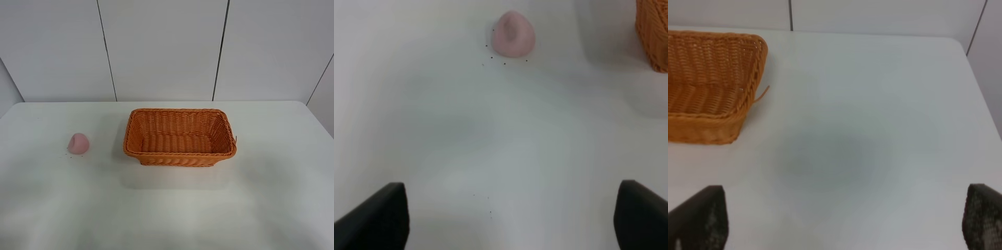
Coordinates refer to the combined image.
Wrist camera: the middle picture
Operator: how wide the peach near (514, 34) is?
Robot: About 7.8 centimeters, judging by the image.
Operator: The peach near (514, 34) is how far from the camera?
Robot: The peach near (514, 34) sits about 44.8 centimeters away.
